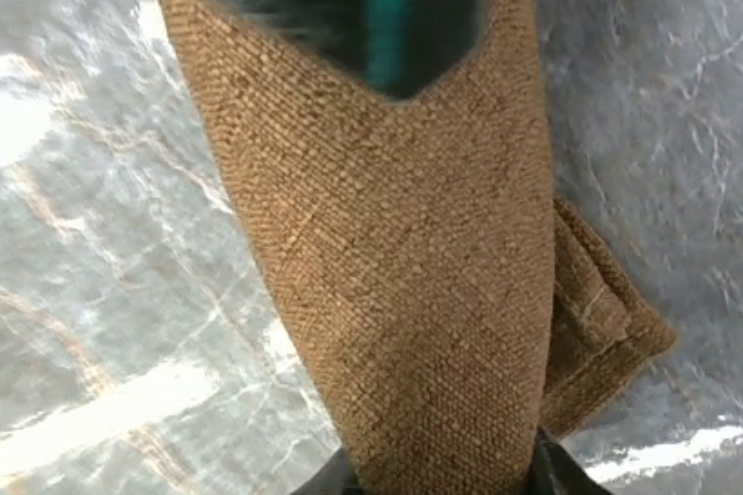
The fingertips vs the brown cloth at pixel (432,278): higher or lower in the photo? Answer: Lower
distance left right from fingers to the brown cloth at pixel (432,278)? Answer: Left: 2 mm
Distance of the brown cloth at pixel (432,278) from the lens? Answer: Approx. 97 mm
